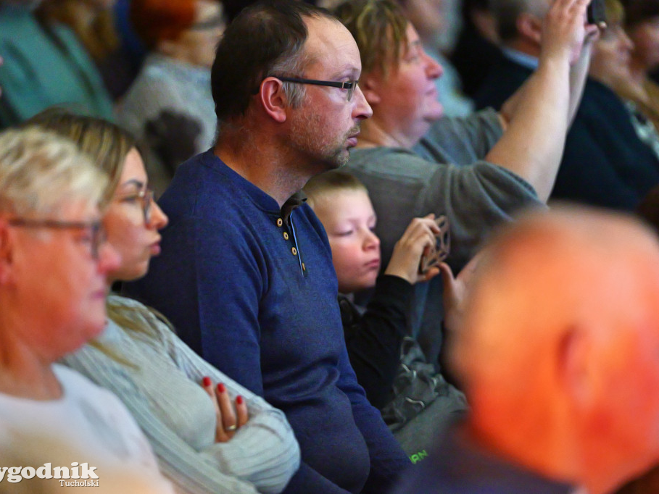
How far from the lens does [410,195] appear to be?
177 inches

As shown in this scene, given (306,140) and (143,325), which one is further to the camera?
(306,140)

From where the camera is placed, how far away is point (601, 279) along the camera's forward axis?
177 cm

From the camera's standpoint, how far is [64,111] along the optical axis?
2670mm

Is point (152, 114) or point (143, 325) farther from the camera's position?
point (152, 114)

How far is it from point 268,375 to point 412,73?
1890mm

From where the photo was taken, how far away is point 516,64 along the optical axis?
6.07 m

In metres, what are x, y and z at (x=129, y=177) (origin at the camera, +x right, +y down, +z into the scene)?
(-0.26, -0.09, 2.43)

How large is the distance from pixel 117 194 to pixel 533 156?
2.26 m

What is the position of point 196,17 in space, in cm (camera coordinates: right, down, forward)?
(-43, -74, 605)

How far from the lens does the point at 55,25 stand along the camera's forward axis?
20.2ft

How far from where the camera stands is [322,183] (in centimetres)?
423

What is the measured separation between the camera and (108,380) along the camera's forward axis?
2.36 m

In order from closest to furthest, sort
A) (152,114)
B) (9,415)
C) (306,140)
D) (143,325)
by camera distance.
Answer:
(9,415)
(143,325)
(306,140)
(152,114)

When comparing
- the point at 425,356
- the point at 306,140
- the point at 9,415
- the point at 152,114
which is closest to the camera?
the point at 9,415

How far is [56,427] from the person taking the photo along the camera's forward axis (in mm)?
2109

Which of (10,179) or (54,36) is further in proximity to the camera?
(54,36)

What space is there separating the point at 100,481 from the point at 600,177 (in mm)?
3800

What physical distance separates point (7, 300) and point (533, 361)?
2.19ft

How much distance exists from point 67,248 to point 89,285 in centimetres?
5

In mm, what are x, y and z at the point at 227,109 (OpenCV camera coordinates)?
(-188, -254, 3439)

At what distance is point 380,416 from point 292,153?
1.91ft

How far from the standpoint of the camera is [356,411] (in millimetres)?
3560
